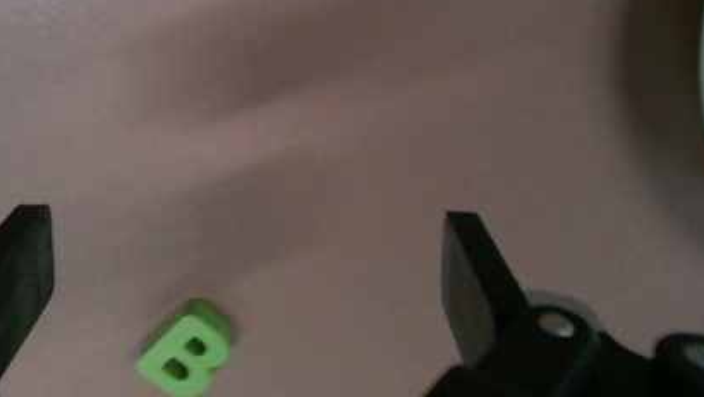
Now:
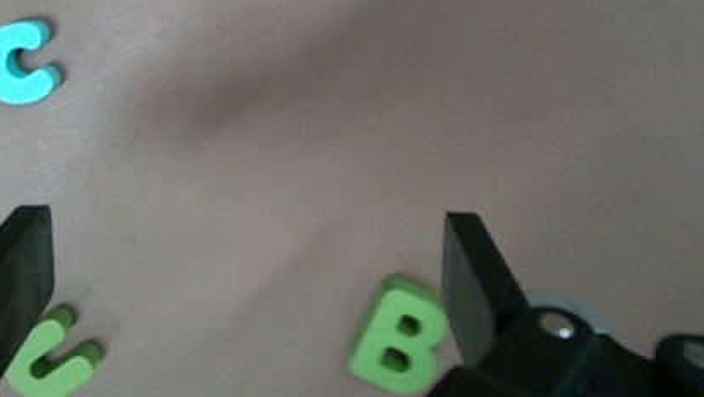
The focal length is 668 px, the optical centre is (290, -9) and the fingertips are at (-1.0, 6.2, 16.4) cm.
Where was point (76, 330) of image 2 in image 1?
out of view
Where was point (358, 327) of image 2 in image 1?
[151, 336]
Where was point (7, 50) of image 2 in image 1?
out of view
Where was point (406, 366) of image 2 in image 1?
[184, 376]
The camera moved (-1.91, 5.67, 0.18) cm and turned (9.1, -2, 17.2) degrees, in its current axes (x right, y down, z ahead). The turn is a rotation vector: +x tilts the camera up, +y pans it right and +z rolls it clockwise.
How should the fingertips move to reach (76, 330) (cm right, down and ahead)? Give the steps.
Same point in image 1: out of view, so can't triangulate
Depth ≈ 21.1 cm
Right of the camera = (x − centre x) × depth / focal length = (76 − 290) × 21.1 / 668 = -6.8 cm
Down from the camera = (y − centre y) × depth / focal length = (330 − (-9)) × 21.1 / 668 = 10.7 cm
From the fingertips = (right, down, depth) − fingertips = (-6.8, 10.7, 21.1) − (-1.0, 6.2, 16.4) = (-5.8, 4.5, 4.7) cm
Is that point where the fingertips would close? no
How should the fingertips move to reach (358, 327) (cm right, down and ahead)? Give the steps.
Same point in image 1: (151, 336)
Lens distortion: small
Corrected for the turn = (151, 336) rotated by (-9.1, 2, -17.2) degrees = (297, 507)
Parallax in y = 507 − 327 = 180 px
Pixels from centre = 507 − (-9) = 516 px
Depth = (focal length × move down − pixels from centre × move ahead) / parallax = (668 × 5.67 − 516 × 0.18) / 180 = (3787.56 − 92.88) / 180 = 3694.68 / 180 = 20.5 cm
Right of the camera = (x − centre x) × depth / focal length = (358 − 290) × 20.5 / 668 = 2.1 cm
Down from the camera = (y − centre y) × depth / focal length = (327 − (-9)) × 20.5 / 668 = 10.3 cm
From the fingertips = (right, down, depth) − fingertips = (2.1, 10.3, 20.5) − (-1.0, 6.2, 16.4) = (3.1, 4.1, 4.1) cm
Is that point where the fingertips would close? no
